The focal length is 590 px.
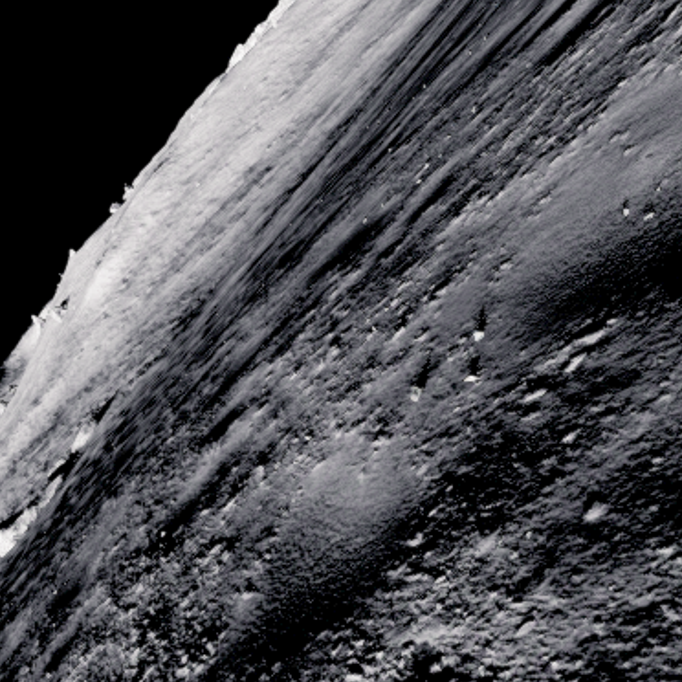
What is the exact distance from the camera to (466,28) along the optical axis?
9778 mm

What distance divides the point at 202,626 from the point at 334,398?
123 cm

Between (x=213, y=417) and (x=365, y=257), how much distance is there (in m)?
1.94

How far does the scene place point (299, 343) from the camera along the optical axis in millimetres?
4422

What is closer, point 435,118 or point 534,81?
point 534,81

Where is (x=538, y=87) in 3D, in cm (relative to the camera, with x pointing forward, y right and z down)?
(389, 122, -155)

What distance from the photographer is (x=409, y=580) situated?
150 centimetres

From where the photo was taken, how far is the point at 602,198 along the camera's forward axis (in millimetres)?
2151

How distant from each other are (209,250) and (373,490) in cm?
4374

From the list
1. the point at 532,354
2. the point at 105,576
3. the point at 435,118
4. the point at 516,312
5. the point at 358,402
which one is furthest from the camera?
the point at 435,118

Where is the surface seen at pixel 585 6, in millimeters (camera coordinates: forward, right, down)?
(4310, 1649, -2226)

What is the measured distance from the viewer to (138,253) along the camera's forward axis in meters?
68.6

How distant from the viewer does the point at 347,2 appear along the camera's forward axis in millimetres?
66435

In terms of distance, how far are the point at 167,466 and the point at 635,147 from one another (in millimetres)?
4584

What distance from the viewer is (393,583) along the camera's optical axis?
5.07 feet

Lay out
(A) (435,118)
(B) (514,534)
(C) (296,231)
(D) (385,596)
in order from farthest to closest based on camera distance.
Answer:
1. (C) (296,231)
2. (A) (435,118)
3. (D) (385,596)
4. (B) (514,534)

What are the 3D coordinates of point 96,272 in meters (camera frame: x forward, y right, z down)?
(77.06, -31.68, -8.51)

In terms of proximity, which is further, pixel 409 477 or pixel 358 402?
pixel 358 402

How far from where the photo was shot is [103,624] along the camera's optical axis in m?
3.56

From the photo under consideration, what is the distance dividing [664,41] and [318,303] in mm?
2845

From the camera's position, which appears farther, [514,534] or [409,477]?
[409,477]

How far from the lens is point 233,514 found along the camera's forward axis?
2992mm

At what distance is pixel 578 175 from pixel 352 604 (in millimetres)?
1878
